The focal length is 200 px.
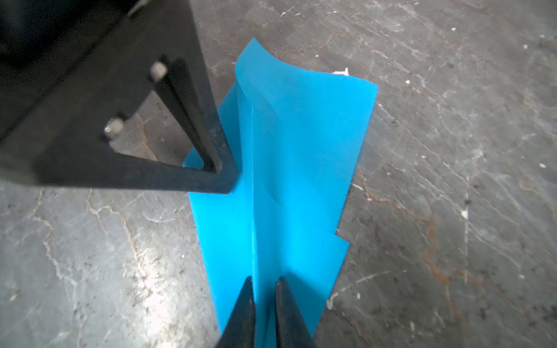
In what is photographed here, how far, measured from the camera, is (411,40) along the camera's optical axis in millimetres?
163

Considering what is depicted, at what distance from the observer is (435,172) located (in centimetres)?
12.2

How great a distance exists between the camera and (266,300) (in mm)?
93

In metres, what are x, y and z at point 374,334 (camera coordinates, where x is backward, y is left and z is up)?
(-0.093, -0.052, -0.072)

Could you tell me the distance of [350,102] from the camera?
13.7cm

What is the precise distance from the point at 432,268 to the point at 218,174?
4.80 inches

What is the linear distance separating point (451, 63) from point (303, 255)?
185 mm

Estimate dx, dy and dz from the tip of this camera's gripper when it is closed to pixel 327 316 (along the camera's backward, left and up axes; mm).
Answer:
(-1, -31, -14)

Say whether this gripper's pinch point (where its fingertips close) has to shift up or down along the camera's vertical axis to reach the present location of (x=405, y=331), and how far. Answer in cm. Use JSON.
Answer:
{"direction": "down", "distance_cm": 2.0}

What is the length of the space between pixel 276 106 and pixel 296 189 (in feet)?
0.186

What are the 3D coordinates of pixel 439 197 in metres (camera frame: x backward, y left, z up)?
(-0.117, -0.103, -0.013)

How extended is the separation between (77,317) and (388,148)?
0.627 feet

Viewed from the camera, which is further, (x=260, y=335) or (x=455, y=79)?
(x=455, y=79)

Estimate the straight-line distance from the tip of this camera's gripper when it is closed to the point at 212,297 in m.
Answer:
0.027

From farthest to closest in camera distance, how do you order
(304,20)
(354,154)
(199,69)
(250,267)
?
1. (304,20)
2. (354,154)
3. (250,267)
4. (199,69)

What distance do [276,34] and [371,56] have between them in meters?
0.079

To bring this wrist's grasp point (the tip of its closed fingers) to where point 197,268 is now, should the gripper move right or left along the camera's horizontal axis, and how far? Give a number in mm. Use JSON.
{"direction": "left", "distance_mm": 35}

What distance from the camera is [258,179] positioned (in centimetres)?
11.4

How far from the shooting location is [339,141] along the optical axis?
12.7cm

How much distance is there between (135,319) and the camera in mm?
93

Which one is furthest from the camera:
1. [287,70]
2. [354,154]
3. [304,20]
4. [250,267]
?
[304,20]

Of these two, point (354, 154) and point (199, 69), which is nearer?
point (199, 69)

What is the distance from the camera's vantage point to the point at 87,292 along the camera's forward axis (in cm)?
9.7

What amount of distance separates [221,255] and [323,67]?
14.3 centimetres

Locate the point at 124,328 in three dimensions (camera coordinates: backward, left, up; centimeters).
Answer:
(-9.2, 6.7, -6.8)

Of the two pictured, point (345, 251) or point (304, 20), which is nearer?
point (345, 251)

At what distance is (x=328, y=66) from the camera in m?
0.151
